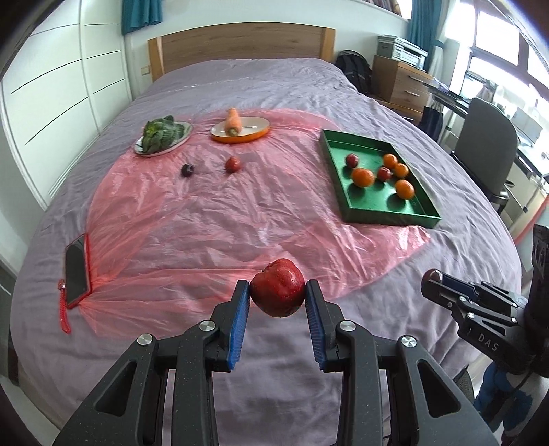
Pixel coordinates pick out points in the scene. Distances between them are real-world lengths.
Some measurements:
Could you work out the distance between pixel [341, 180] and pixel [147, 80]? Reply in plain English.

Roughly 2005 millimeters in a straight line.

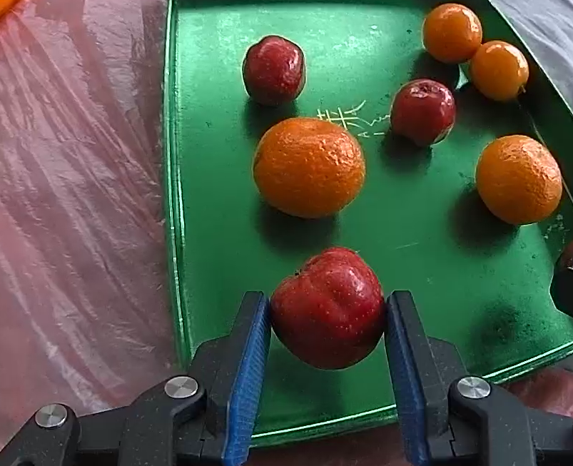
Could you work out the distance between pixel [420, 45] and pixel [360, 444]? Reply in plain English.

Roughly 240 millimeters in a straight line.

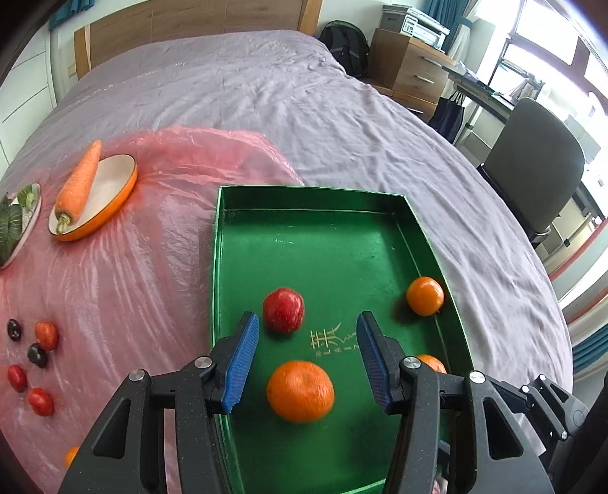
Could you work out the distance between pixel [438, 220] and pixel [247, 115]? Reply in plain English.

Roughly 389 millimeters in a straight line.

